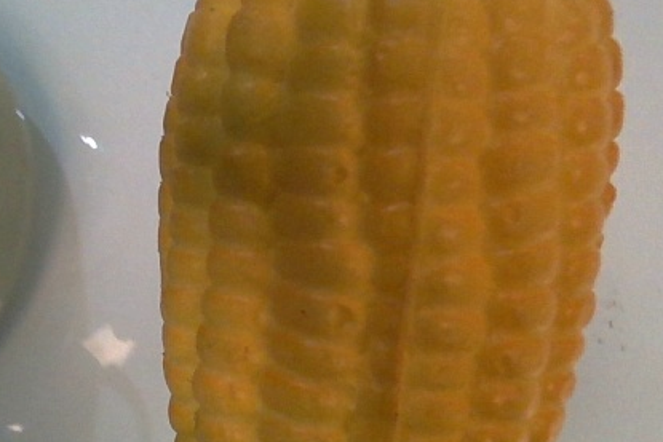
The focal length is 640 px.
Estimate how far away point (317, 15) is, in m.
0.063
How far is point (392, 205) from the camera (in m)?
0.061
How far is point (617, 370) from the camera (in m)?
0.276
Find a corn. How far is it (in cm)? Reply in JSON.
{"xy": [393, 120], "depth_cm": 6.1}
